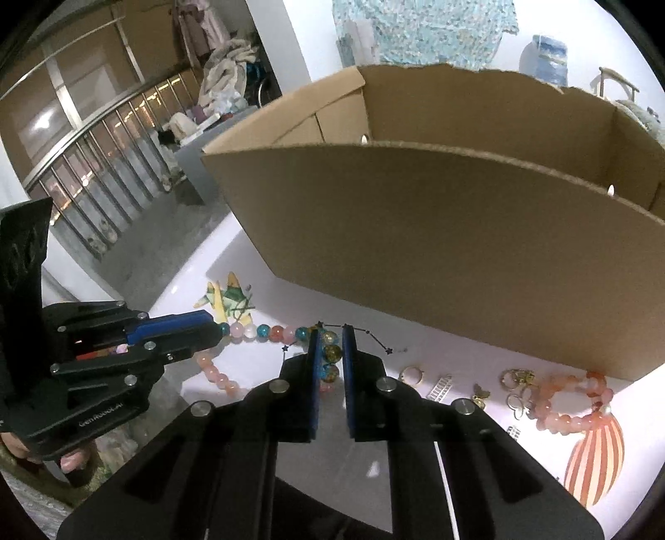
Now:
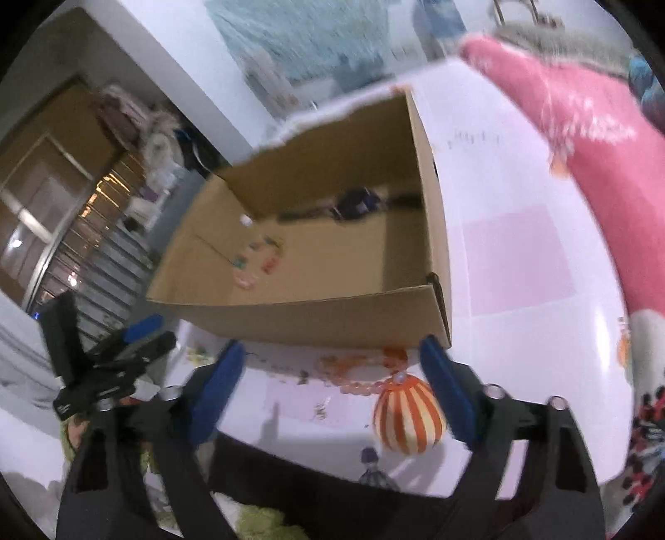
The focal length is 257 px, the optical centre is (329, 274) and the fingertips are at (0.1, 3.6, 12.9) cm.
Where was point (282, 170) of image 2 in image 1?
[454, 97]
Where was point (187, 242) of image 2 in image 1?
[299, 108]
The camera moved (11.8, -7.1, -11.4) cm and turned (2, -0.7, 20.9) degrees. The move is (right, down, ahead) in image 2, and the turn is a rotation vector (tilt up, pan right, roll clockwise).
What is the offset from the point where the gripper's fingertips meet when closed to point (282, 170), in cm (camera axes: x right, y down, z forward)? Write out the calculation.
Same point in image 1: (454, 97)
Lens distortion: too large to triangulate
Depth ≈ 30.5 cm
Right of the camera ≈ -6.0 cm
Down from the camera ≈ -13.3 cm
Offset = (right, down, depth) − fingertips = (-6.0, -13.3, 30.5) − (0.1, 3.6, 12.9) = (-6.1, -16.9, 17.6) cm
Between the fingers? no
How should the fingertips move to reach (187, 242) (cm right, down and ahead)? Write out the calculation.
Same point in image 1: (299, 108)
Lens distortion: too large to triangulate
Depth ≈ 29.8 cm
Right of the camera ≈ -18.6 cm
Down from the camera ≈ -4.2 cm
Offset = (right, down, depth) − fingertips = (-18.6, -4.2, 29.8) − (0.1, 3.6, 12.9) = (-18.7, -7.8, 16.9) cm
Between the fingers? no
